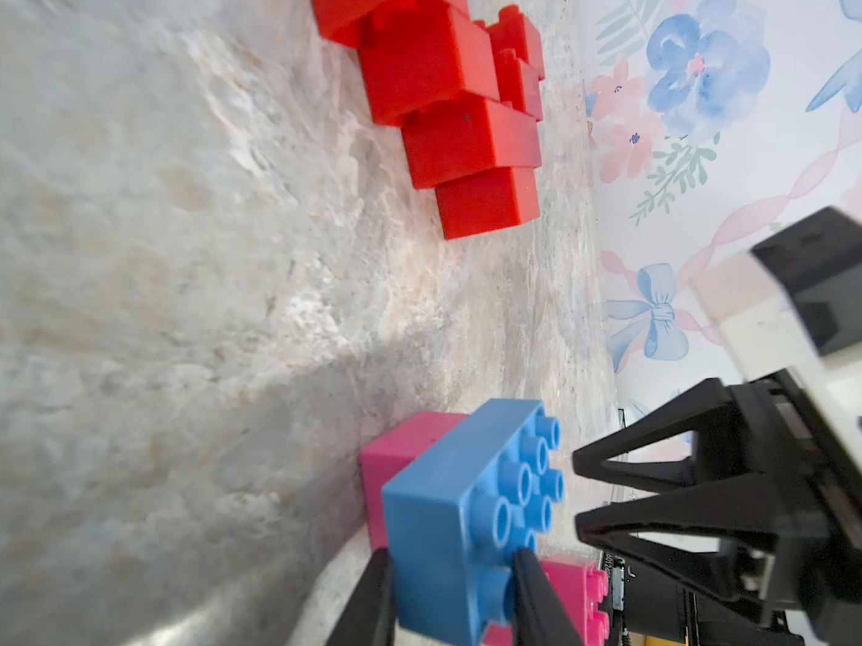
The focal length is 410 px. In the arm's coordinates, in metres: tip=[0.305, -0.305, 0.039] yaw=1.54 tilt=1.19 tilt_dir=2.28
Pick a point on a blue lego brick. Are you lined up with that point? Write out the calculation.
Blue lego brick: pixel (447, 523)
Going straight down, the gripper lands at: (362, 547)
Gap right in the picture ~ -0.017 m, after correcting for the viewing angle (in raw pixels, the point is right of the landing spot)
Gap up in the picture ~ 0.012 m
Picture right, in the arm's axes = (cos(yaw), sin(yaw)) = (cos(1.54), sin(1.54)) = (0.031, 1.000)
Picture up, in the arm's axes = (-sin(yaw), cos(yaw)) = (-1.000, 0.031)
Move = gap right * picture right + gap up * picture up = -0.017 * (0.031, 1.000) + 0.012 * (-1.000, 0.031) = (-0.013, -0.017) m
Goal = tip + move = (0.305, -0.305) + (-0.013, -0.017) = (0.292, -0.322) m
Distance to move = sqrt((-0.013)**2 + (-0.017)**2) = 0.021 m
Lined up (within 0.02 m)? 0.021 >= 0.02, so no
